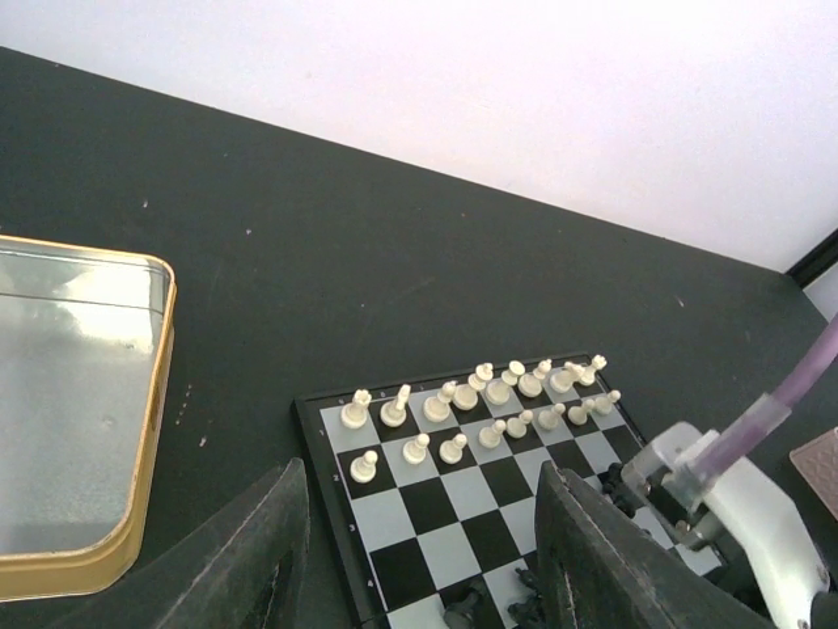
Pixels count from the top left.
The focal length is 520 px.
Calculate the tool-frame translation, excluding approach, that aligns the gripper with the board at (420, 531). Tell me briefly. Move 3 millimetres left and 179 millimetres down.
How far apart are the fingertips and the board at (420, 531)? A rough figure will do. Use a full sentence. The gap between the jaw tips and the board is about 235 millimetres.
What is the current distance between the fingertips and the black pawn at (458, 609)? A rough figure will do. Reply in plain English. Distance from the fingertips to the black pawn at (458, 609): 229 millimetres.
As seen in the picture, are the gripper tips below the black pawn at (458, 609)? No.
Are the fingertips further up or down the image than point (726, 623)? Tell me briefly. The fingertips are further up in the image.
